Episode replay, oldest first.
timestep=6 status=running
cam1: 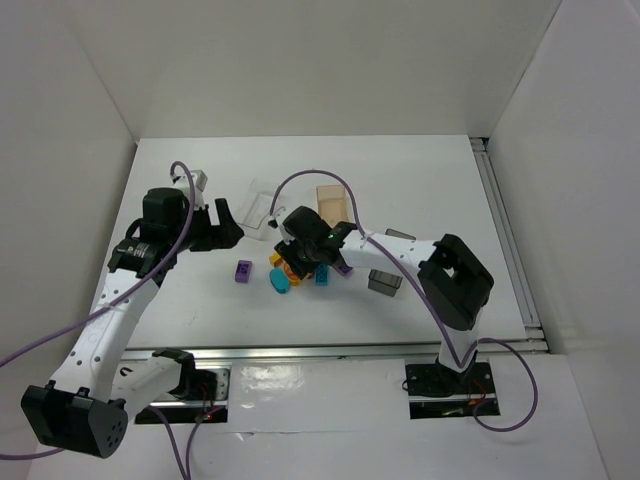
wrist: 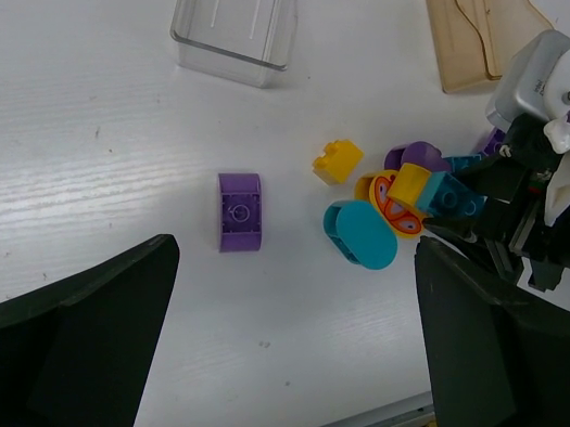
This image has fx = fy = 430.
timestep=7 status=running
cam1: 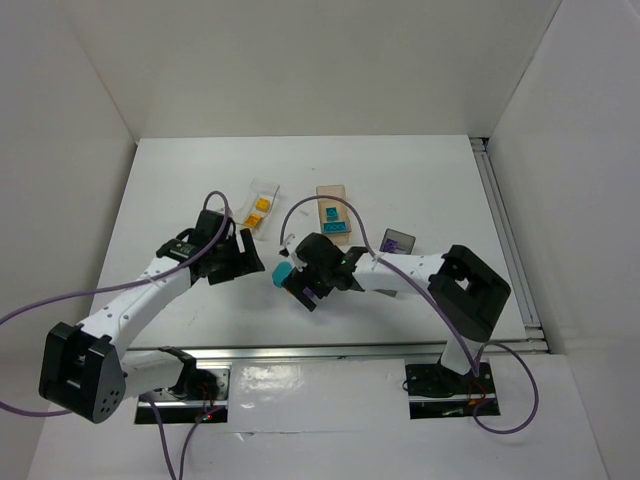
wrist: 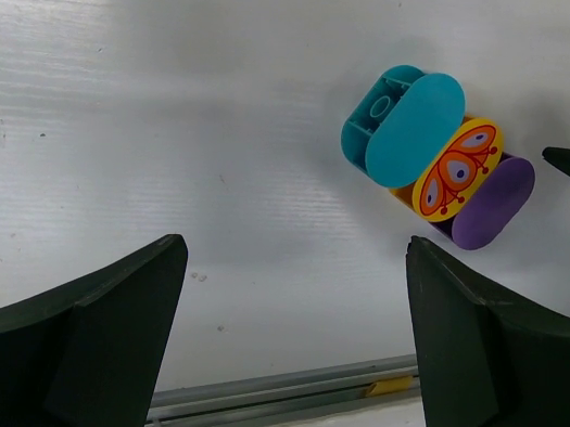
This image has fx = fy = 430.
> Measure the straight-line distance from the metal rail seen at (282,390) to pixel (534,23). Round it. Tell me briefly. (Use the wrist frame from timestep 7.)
I'd say 28 cm.
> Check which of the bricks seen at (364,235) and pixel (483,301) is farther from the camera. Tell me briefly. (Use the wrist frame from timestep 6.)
The bricks seen at (364,235) is more distant.
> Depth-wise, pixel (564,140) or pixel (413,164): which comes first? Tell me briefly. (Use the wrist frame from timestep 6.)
Pixel (564,140) is in front.
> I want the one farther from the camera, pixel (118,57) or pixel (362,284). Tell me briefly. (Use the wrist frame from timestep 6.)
Pixel (362,284) sits farther back.
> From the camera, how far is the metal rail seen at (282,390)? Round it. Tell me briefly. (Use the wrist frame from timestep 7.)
30 cm from the camera.
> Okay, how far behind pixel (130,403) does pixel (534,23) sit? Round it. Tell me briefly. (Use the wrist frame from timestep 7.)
12 cm behind.
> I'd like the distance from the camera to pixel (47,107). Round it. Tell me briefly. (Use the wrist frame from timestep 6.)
Close to 31 cm.
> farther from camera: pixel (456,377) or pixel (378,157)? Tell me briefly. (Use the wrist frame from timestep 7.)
Pixel (378,157), by depth.
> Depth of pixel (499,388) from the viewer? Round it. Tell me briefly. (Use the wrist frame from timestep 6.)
8 cm or so.
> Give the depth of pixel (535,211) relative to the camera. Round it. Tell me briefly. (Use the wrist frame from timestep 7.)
30 cm, roughly.
